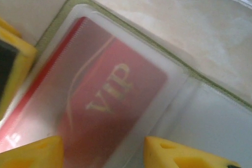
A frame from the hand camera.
Is the red card at 107,94 on the gripper's line, within 30 millimeters? (yes/no)

yes

Forward distance along the approach axis, fingertips to the red card at 107,94?

21 millimeters

